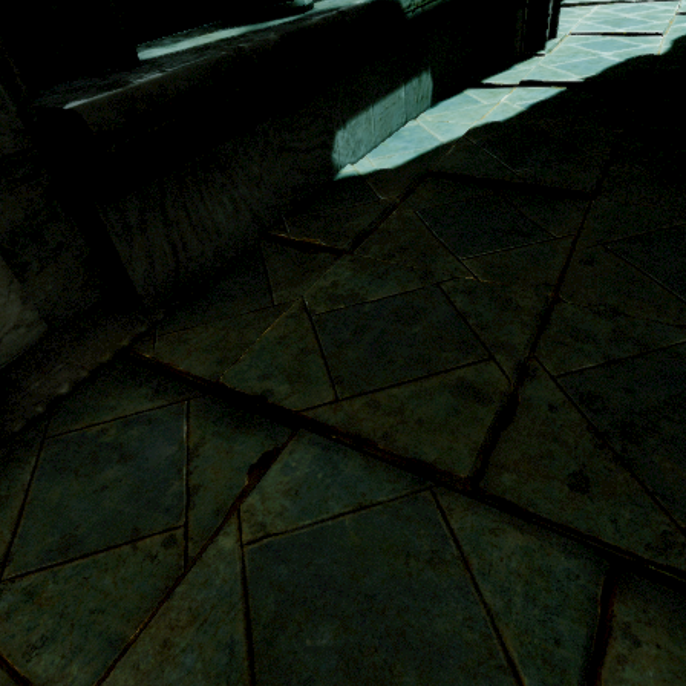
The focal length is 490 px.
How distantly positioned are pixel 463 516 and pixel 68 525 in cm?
97

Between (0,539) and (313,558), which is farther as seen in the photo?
(0,539)

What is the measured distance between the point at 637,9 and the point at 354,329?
5640mm

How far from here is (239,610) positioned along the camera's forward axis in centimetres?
102

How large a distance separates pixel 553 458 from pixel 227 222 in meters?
1.48

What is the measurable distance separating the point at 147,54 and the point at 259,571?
5.84 ft

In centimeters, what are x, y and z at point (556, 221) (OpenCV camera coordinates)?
(89, -51, 201)

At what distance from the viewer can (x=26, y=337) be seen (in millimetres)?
1536

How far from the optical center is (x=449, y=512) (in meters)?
1.12

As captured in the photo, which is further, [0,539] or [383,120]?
[383,120]

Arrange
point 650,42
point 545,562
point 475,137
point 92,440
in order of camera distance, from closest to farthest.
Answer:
1. point 545,562
2. point 92,440
3. point 475,137
4. point 650,42

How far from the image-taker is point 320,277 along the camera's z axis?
71.9 inches

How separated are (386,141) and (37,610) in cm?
270

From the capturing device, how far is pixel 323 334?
158 cm

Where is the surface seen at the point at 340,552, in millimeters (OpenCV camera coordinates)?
(-3, 453, 1084)

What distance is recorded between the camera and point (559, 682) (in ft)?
2.83

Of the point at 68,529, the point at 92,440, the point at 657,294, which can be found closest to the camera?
the point at 68,529

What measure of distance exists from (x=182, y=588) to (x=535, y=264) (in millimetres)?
1505

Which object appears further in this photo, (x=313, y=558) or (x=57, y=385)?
(x=57, y=385)

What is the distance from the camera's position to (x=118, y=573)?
1143 millimetres

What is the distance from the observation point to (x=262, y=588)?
3.44 feet

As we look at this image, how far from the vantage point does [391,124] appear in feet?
9.58

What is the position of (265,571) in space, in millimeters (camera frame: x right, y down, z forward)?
(-165, 489, 1074)
